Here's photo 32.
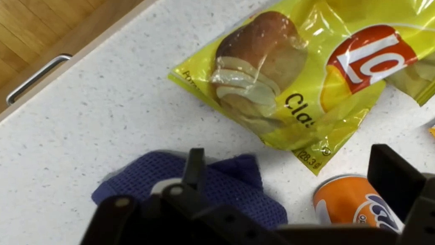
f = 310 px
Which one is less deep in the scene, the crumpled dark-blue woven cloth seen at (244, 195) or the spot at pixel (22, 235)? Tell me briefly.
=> the crumpled dark-blue woven cloth seen at (244, 195)
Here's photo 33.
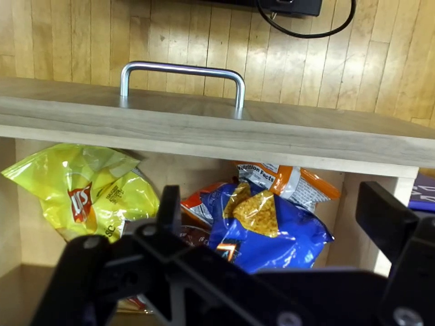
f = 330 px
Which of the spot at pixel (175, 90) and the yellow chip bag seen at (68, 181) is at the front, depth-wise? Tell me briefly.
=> I'd say the yellow chip bag seen at (68, 181).
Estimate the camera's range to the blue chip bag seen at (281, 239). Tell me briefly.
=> 26.5 cm.
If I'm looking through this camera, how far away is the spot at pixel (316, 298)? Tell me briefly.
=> Somewhere near 8.5 cm.
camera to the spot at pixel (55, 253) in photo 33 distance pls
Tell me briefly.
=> It's about 37.0 cm away.
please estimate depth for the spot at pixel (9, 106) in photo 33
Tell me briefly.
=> Approximately 21.9 cm.
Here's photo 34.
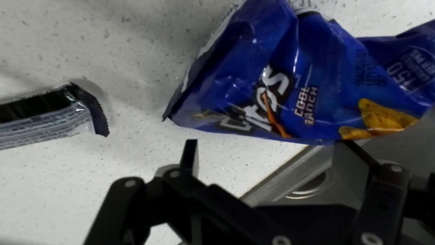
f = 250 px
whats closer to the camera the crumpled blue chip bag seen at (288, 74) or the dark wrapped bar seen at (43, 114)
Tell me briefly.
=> The crumpled blue chip bag is closest.
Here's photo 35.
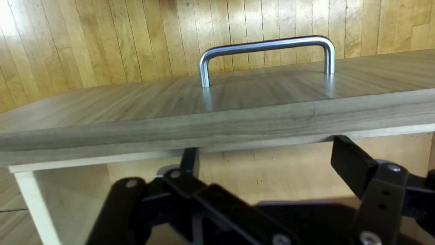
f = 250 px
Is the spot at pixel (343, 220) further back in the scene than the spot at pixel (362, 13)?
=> No
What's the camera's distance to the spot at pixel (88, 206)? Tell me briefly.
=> Around 22.4 cm.
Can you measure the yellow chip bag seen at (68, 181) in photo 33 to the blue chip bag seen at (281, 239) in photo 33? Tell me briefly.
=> Somewhere around 19.4 cm.
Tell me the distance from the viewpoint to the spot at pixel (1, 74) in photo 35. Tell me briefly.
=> Looks like 93.2 cm.
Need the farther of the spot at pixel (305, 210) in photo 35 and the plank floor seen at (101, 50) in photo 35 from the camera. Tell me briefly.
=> It would be the plank floor seen at (101, 50) in photo 35.
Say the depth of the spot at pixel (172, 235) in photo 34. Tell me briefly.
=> About 34.8 cm.
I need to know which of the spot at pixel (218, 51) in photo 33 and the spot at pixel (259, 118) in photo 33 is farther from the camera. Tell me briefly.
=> The spot at pixel (218, 51) in photo 33 is further.
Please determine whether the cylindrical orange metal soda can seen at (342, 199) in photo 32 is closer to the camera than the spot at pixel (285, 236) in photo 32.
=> No
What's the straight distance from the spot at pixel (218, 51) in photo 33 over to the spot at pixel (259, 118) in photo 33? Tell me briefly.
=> About 78.9 cm.
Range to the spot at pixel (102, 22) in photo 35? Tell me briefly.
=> About 86.8 cm from the camera.
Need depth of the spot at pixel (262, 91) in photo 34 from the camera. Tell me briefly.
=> The camera is 13.9 cm from the spot at pixel (262, 91) in photo 34.
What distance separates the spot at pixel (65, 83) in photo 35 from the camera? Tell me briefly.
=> The spot at pixel (65, 83) in photo 35 sits about 94.0 cm away.
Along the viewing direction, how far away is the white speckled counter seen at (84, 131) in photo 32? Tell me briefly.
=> I'd say 22.7 cm.
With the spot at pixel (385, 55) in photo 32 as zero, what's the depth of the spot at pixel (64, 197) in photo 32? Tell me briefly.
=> Close to 13.8 cm.
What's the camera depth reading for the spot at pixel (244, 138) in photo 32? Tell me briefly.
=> Approximately 23.2 cm.
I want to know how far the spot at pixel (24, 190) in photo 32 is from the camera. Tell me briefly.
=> Its depth is about 26.8 cm.
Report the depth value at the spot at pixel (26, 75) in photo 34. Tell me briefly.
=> Close to 17.2 cm.
